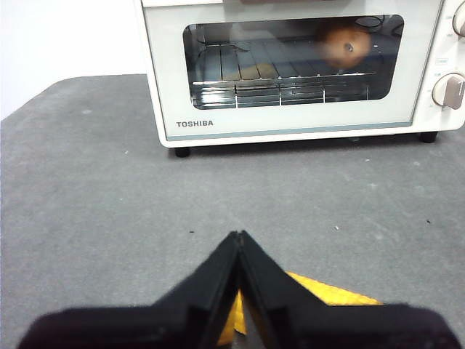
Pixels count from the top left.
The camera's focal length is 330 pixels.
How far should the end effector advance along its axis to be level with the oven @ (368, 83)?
271 mm more.

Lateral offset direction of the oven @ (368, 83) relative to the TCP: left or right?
It's right for the oven @ (368, 83).

